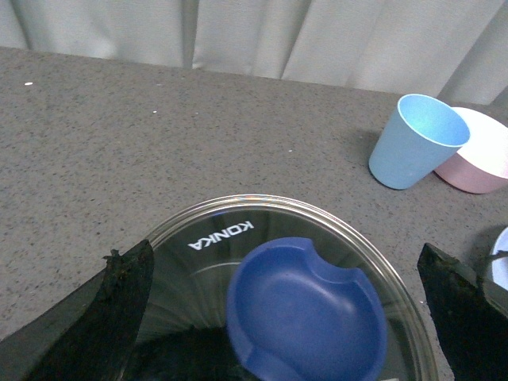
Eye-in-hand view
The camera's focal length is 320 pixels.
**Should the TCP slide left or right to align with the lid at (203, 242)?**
Confirmed: left.

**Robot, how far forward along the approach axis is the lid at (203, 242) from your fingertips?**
The lid at (203, 242): 63 millimetres.

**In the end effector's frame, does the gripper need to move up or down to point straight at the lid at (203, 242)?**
It's down.

